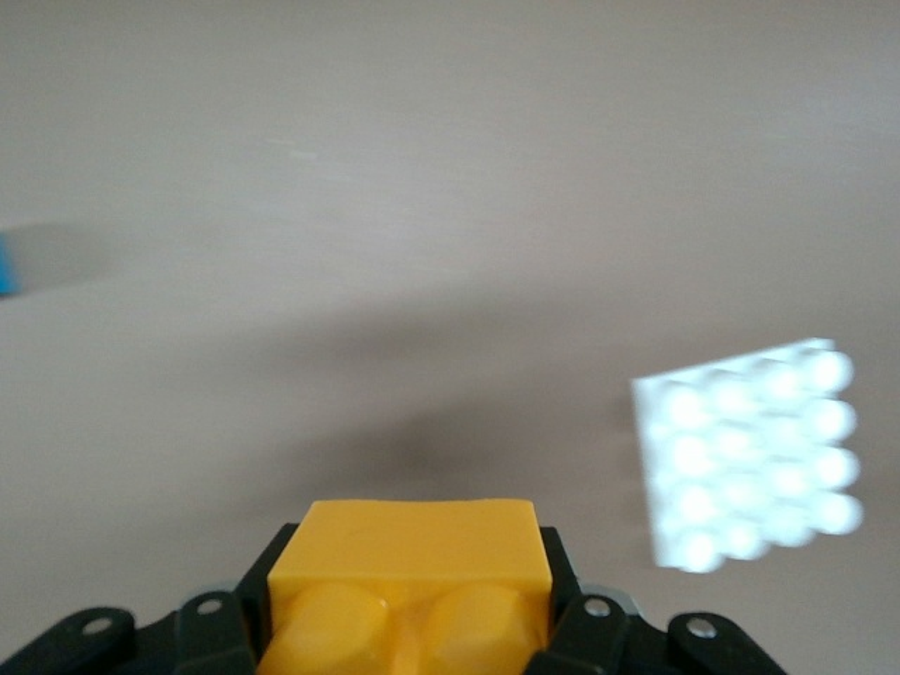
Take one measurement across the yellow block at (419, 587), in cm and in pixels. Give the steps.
Real size ≈ 6.2 cm
Edge pixels: (270, 587), (549, 587)
Size in the image = 549 − 270 = 279 px
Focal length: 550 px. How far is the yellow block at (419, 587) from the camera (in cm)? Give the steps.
Depth = focal length × real size / size in the image = 550 × 6.2 / 279 = 12.2 cm
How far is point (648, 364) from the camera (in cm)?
33.5
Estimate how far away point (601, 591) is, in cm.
35.2
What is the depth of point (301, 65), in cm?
28.5
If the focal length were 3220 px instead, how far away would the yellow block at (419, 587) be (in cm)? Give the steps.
Depth = focal length × real size / size in the image = 3220 × 6.2 / 279 = 71.6 cm
